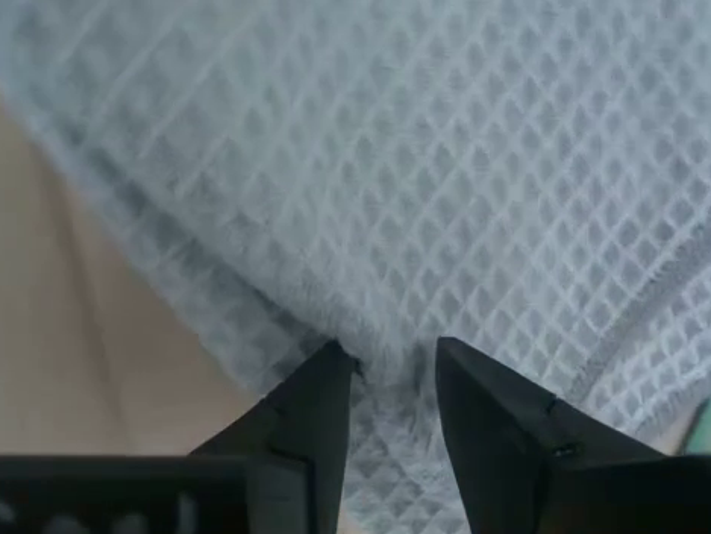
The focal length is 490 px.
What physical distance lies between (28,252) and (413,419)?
8.9cm

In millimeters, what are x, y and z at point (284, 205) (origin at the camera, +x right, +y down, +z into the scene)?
(-15, -13, 101)

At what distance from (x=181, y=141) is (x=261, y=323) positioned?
0.040 metres

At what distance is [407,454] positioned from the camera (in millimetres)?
118

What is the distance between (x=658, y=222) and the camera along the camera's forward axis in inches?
5.40

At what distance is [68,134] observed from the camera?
0.088 m

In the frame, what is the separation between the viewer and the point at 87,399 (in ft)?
0.316

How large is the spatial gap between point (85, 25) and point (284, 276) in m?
0.059

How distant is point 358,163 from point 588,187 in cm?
6.4

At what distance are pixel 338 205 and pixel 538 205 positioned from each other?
5.3 centimetres

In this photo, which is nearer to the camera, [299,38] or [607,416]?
[299,38]

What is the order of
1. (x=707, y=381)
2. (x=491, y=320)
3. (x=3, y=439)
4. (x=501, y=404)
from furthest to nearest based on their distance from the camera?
(x=707, y=381) > (x=491, y=320) > (x=3, y=439) > (x=501, y=404)

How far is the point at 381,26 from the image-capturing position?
0.348 ft

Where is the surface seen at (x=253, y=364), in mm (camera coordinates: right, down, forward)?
(-22, 21, 105)

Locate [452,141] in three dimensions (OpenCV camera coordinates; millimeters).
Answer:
(23, -29, 114)

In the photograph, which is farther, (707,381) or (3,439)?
(707,381)

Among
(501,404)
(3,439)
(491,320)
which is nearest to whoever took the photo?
(501,404)

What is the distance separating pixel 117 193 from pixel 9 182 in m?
0.018

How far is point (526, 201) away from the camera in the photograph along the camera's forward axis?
122mm

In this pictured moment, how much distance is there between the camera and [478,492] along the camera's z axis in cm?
7.9

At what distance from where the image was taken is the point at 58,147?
0.289ft

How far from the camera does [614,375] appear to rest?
0.454 ft

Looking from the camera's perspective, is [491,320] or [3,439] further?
[491,320]
